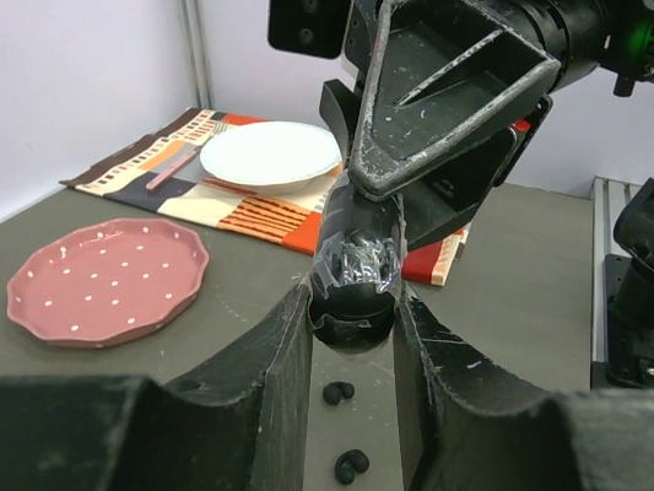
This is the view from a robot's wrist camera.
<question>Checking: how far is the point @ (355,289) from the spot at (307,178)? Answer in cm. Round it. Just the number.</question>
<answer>55</answer>
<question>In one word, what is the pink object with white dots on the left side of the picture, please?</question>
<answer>Plate</answer>
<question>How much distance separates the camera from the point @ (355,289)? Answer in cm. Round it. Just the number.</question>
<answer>12</answer>
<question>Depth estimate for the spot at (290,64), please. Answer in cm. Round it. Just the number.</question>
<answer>83</answer>
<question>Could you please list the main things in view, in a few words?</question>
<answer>Two plates, fork, patterned placemat, robot grippers, table</answer>
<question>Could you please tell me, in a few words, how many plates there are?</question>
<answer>Two plates</answer>
